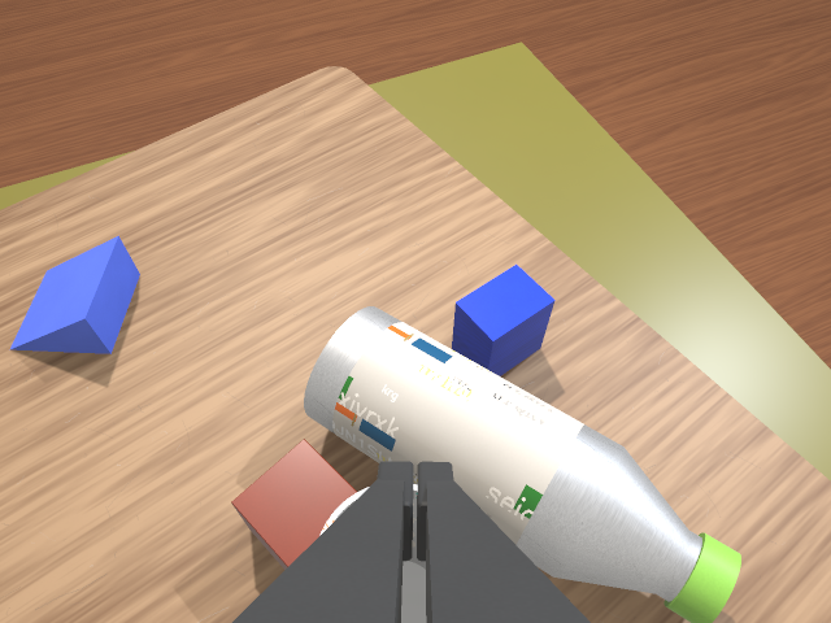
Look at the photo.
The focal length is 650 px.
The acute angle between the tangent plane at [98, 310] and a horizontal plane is 90 deg.
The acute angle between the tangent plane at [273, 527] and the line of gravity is 90 deg.
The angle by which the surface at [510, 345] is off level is 90 deg.
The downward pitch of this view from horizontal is 55 deg.
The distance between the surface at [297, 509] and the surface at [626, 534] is 11.7 centimetres.
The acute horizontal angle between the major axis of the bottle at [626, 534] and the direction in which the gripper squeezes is 33 deg.
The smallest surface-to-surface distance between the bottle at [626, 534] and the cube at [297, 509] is 1.2 centimetres.
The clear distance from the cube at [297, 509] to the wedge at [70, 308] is 11.8 centimetres.
